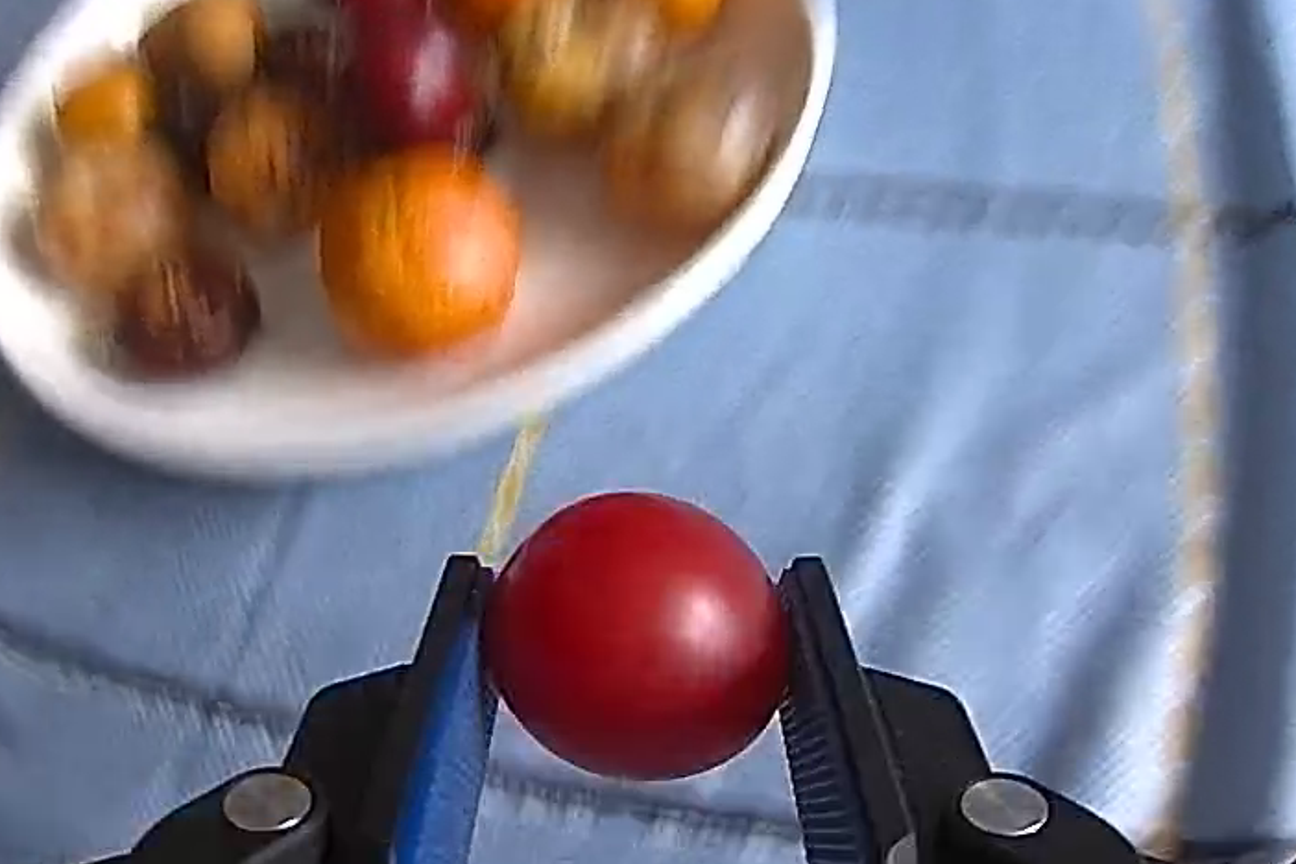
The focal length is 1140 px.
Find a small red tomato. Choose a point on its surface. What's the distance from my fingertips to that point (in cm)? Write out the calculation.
Where the fingertips would meet: at (650, 617), depth ≈ 12.9 cm
Small red tomato: at (628, 632), depth ≈ 10.2 cm
Ahead = object depth − fingertip depth = 10.2 − 12.9 = -2.7 cm
Right of the fingertips ≈ -0.2 cm
Down from the fingertips ≈ -0.6 cm
Total distance = √(ahead² + right² + down²) = √((-2.7)² + (-0.2)² + (-0.6)²) = 2.8 cm
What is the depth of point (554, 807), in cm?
21.2
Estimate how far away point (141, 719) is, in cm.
23.3
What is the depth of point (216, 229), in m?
0.304
